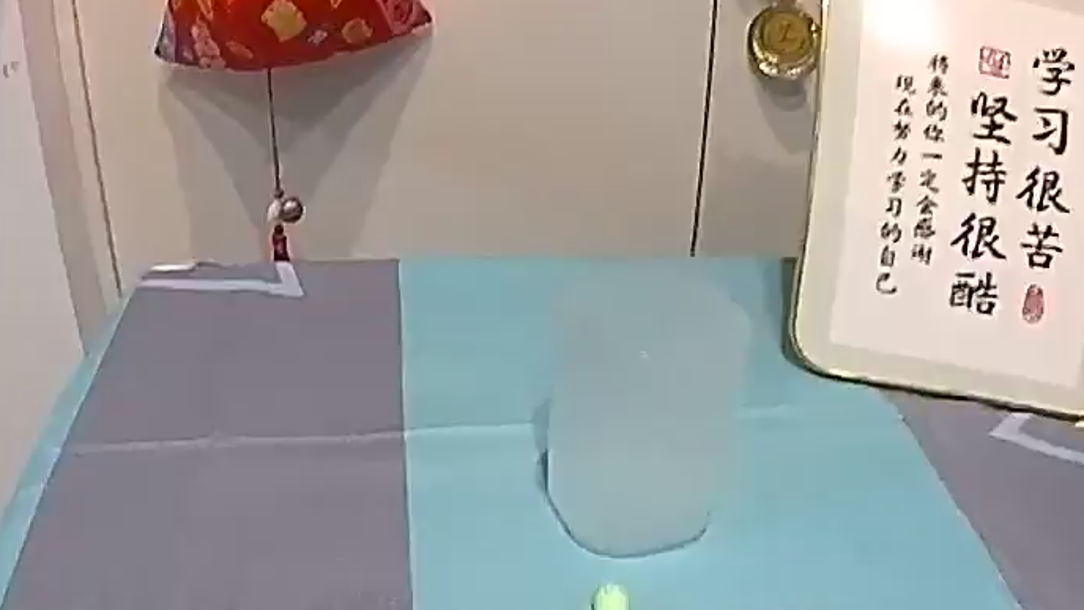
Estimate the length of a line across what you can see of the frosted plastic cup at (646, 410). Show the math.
True size: about 7.2 cm
Edges: (550, 403), (735, 418)
Size in pixels = sqrt((735 - 550)^2 + (418 - 403)^2) = 186 px
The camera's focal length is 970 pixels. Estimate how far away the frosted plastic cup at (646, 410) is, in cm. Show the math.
Depth = focal length * true size / size in pixels = 970 * 7.2 / 186 = 37.5 cm
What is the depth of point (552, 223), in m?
0.816
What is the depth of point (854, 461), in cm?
43.5
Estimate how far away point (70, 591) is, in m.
0.366
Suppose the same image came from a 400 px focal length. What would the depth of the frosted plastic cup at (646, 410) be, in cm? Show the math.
Depth = focal length * true size / size in pixels = 400 * 7.2 / 186 = 15.5 cm
